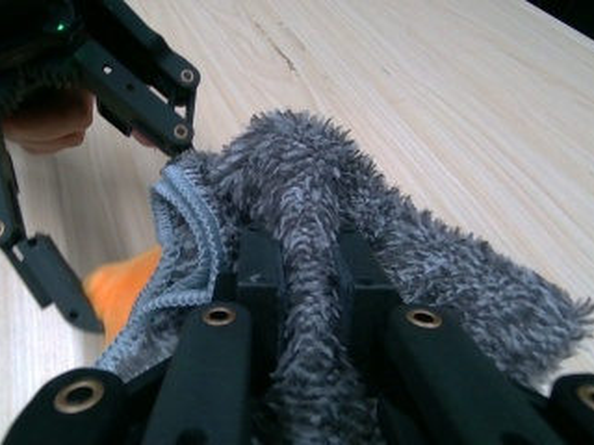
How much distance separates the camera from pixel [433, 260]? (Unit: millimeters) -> About 104 mm.
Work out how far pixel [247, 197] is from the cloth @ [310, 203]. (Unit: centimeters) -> Looks like 1.8 cm.
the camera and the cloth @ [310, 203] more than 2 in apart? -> Yes
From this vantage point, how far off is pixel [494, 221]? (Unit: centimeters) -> It's about 26.9 cm away.
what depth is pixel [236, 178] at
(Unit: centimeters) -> 11.0 cm or so.
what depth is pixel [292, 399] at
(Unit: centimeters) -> 7.3 cm or so.
